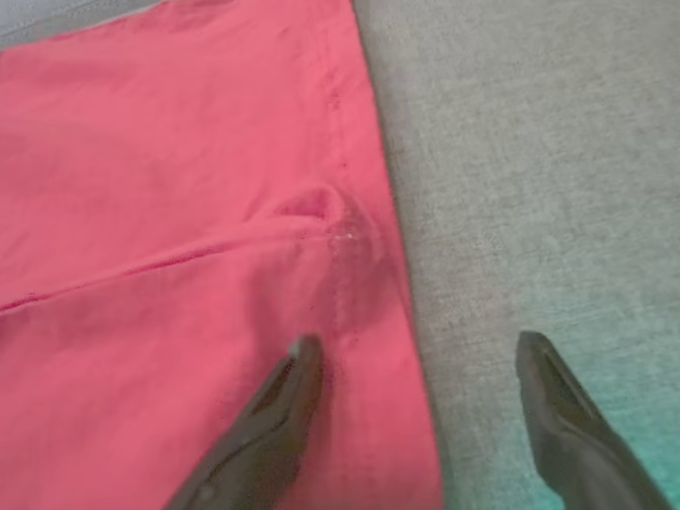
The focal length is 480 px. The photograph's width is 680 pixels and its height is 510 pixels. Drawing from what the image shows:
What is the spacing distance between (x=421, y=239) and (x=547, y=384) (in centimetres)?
5.7

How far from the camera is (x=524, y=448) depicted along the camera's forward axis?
0.091 meters

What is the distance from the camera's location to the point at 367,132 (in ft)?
0.482

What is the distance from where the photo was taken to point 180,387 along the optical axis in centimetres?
11.0

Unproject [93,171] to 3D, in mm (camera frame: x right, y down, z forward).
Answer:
(-81, -27, 178)

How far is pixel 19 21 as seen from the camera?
0.497 metres

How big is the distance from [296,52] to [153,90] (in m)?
0.059

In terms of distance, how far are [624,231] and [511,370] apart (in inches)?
1.87

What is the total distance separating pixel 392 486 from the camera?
9.0 cm

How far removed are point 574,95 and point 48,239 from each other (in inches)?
6.72

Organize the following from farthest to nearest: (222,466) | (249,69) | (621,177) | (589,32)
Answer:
1. (249,69)
2. (589,32)
3. (621,177)
4. (222,466)

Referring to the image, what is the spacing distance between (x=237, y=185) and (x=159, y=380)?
0.066 m

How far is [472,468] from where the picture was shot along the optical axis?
0.092 metres

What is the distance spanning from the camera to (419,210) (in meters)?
0.135

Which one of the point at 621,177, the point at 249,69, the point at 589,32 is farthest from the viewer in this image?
the point at 249,69

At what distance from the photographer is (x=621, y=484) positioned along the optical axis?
6.1 centimetres

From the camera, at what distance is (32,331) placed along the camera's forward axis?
0.129 m

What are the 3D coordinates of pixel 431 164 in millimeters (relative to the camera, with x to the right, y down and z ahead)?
(27, -27, 145)

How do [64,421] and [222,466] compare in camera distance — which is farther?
[64,421]

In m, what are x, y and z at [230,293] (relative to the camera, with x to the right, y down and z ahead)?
(-0.025, 0.009, 0.115)

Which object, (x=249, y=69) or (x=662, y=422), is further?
(x=249, y=69)

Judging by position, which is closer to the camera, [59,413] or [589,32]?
[59,413]

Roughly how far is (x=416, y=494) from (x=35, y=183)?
0.168 meters
